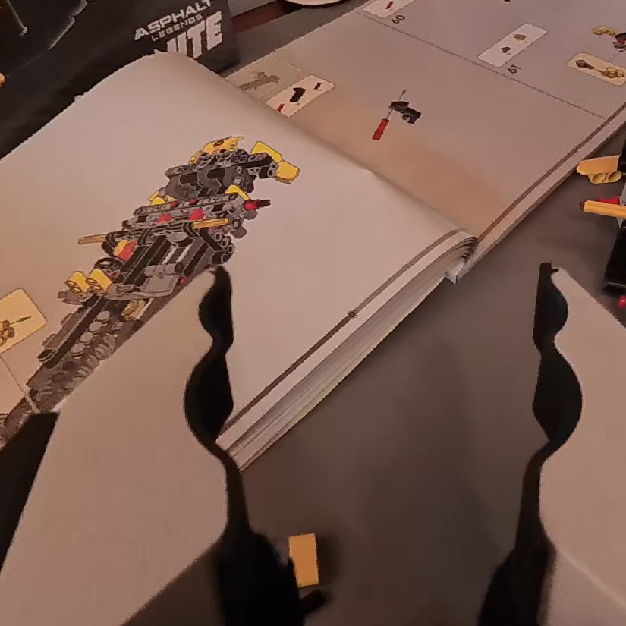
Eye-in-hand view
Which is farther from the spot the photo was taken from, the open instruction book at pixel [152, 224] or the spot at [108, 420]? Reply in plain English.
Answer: My answer is the open instruction book at pixel [152, 224].
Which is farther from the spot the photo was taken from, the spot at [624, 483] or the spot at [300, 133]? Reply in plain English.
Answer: My answer is the spot at [300, 133].
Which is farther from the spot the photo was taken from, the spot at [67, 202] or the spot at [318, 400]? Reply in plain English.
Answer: My answer is the spot at [67, 202].
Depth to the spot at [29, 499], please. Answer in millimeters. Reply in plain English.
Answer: Maybe 80 millimeters.
